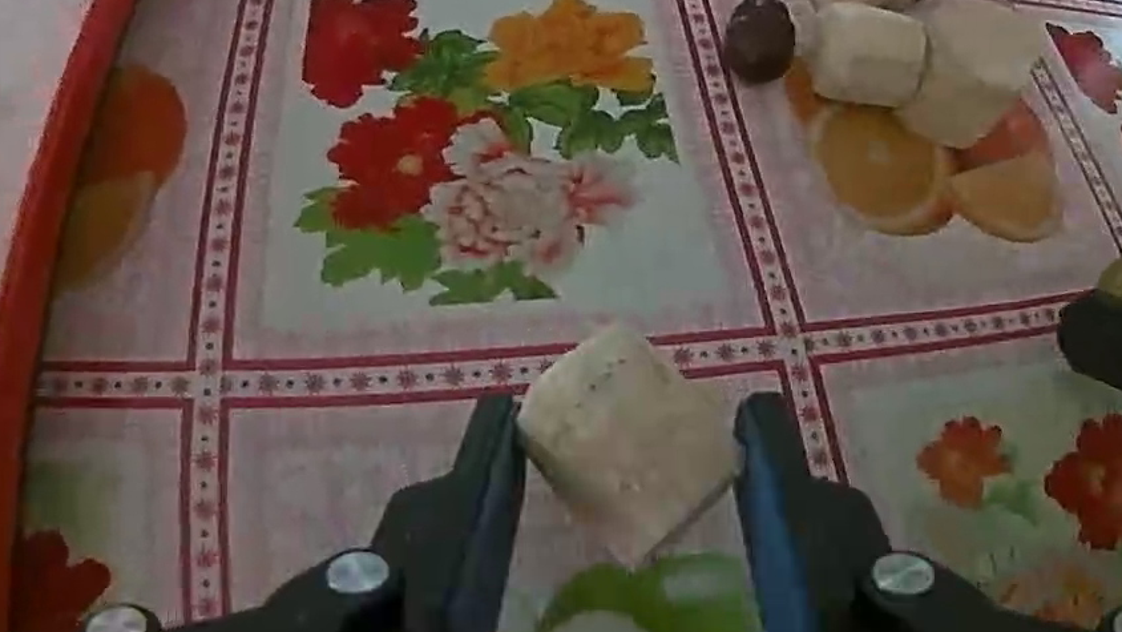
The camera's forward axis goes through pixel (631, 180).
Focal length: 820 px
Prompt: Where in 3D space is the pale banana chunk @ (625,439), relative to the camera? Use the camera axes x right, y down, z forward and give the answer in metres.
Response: (0.000, 0.030, 0.103)

